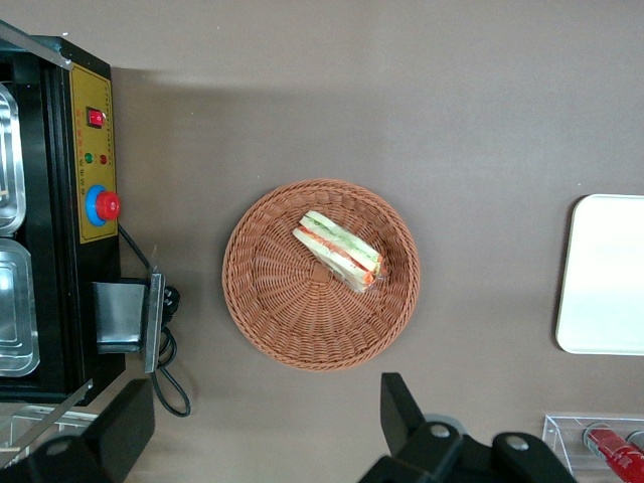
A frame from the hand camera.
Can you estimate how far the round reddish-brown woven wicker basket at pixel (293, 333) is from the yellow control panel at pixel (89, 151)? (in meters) 0.395 m or so.
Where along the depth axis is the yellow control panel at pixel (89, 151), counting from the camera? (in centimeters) Somewhere near 52.4 cm.
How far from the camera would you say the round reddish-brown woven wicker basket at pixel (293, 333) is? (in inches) Looks like 24.9 in.
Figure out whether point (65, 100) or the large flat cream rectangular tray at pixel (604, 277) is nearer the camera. Point (65, 100), I think.
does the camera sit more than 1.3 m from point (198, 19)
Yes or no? no
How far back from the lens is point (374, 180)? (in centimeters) It's roughly 60.9 cm from the lens.
